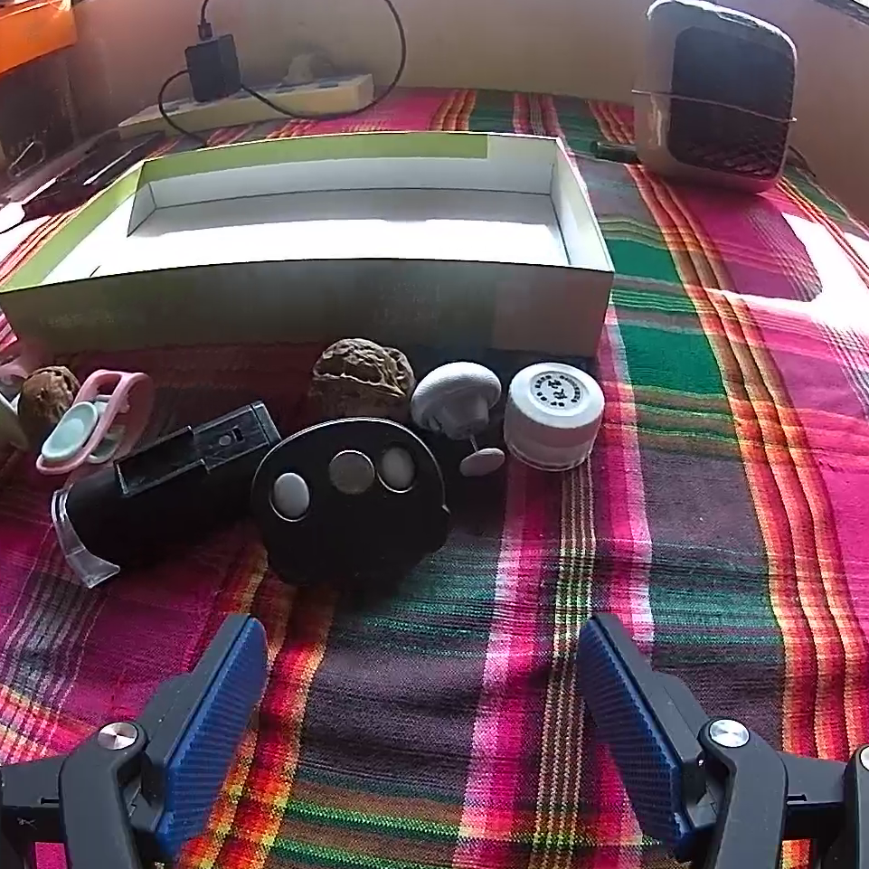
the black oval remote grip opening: 1.8 inches
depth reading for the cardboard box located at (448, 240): 9.3 inches
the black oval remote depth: 5.1 inches
